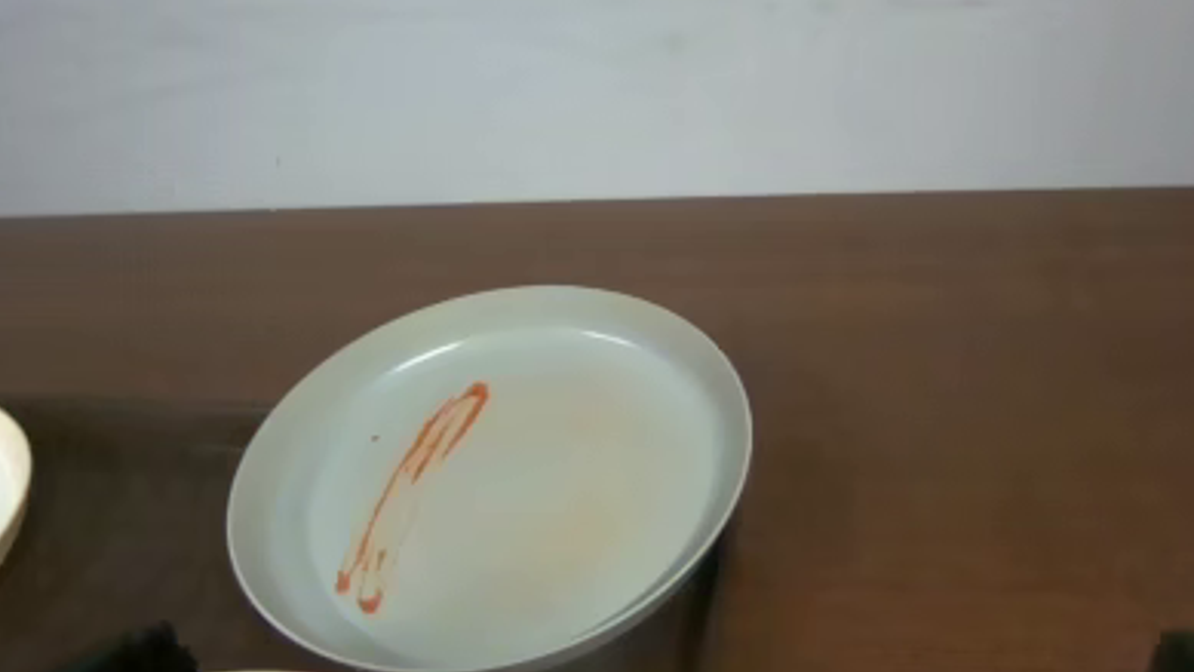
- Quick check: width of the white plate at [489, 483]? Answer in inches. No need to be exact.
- 7 in
